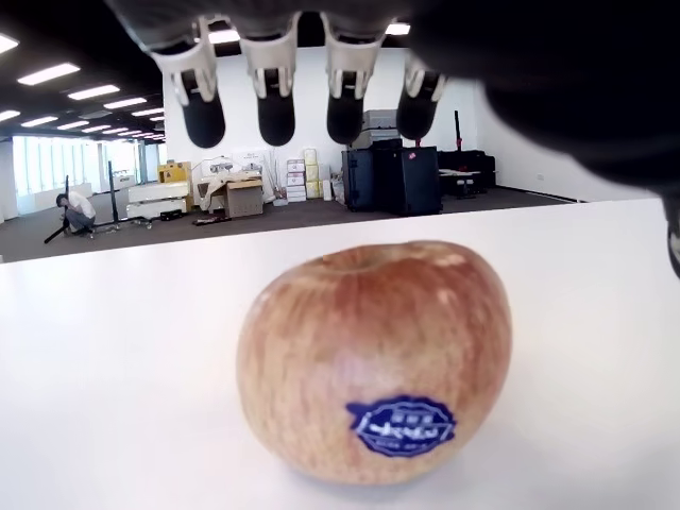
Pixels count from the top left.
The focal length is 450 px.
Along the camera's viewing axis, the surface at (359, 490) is 13.3 cm out.
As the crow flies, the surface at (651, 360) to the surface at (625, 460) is 8.8 cm.
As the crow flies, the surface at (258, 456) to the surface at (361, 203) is 522.9 cm.
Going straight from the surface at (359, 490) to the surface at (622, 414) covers 11.3 cm.
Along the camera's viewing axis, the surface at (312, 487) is 13.7 cm out.
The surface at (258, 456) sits 15.5 cm from the camera.
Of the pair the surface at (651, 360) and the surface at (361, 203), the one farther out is the surface at (361, 203).
